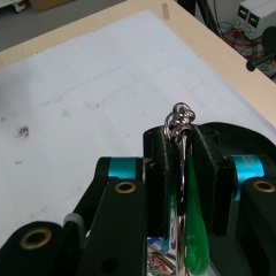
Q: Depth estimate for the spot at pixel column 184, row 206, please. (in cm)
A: 9.6 centimetres
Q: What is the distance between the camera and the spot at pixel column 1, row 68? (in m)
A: 0.514 metres
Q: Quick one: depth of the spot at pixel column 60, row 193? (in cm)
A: 35.5 centimetres
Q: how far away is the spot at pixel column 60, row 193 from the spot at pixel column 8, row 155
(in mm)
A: 114 millimetres
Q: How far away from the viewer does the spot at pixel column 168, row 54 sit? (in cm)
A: 47.9 centimetres
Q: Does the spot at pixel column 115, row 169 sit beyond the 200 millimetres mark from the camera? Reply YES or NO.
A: NO
